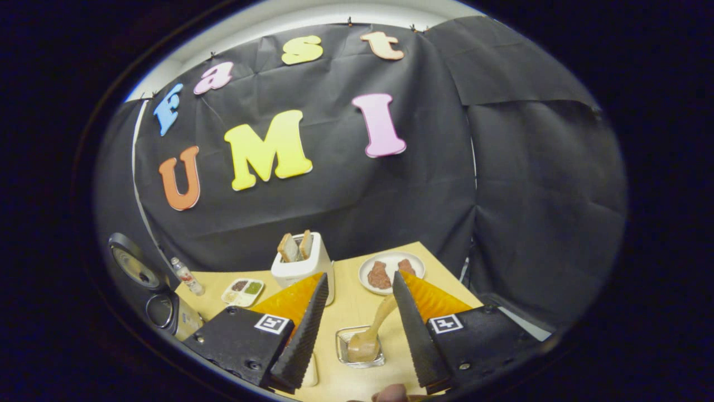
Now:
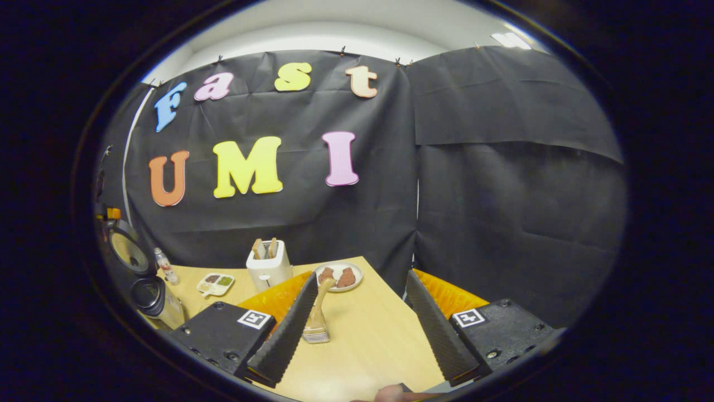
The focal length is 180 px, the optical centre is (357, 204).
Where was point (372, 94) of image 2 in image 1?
[398, 55]
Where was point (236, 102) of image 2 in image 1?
[242, 85]
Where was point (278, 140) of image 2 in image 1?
[298, 114]
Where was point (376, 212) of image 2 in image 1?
[430, 187]
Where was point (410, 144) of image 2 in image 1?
[457, 105]
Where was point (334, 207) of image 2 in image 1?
[379, 184]
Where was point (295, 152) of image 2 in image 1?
[322, 124]
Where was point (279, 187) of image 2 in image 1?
[308, 167]
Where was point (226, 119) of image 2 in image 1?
[234, 103]
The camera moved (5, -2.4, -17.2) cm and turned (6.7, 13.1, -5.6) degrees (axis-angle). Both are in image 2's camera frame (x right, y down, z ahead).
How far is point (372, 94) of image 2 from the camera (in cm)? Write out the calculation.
Match in image 1: (398, 55)
Lens distortion: too large to triangulate
Depth by eye ≈ 88.9 cm
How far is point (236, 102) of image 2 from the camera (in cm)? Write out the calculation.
Match in image 1: (242, 85)
Lens distortion: too large to triangulate
Depth by eye ≈ 63.1 cm
